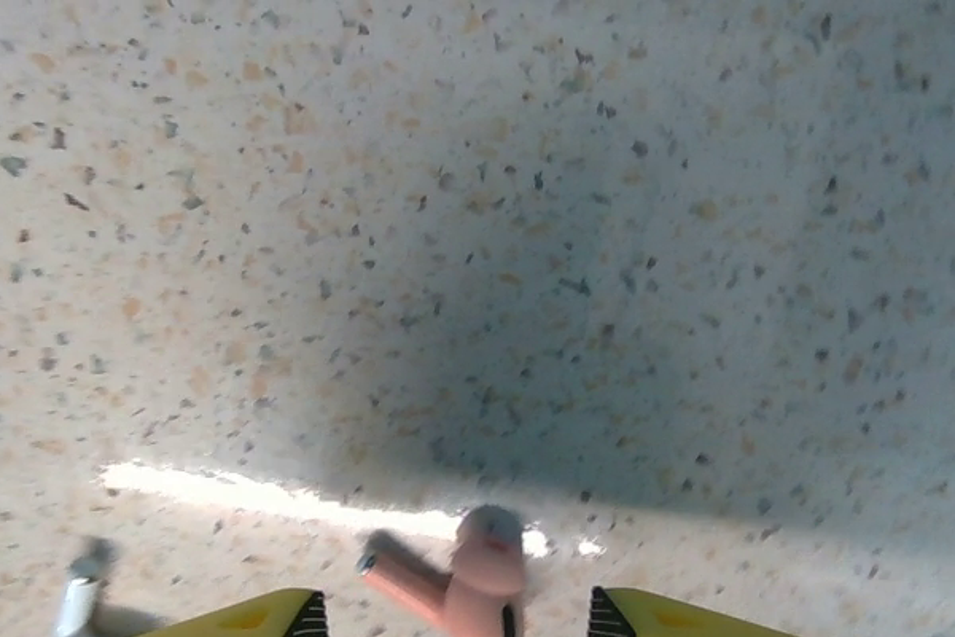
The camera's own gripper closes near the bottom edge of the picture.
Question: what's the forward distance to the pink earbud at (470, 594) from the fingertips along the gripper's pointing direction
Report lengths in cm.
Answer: Roughly 1.8 cm.

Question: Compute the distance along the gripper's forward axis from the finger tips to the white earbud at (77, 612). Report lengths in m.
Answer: About 0.023 m.

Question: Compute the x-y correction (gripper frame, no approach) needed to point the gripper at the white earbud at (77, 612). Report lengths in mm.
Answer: You'd move 77 mm left and 24 mm down.

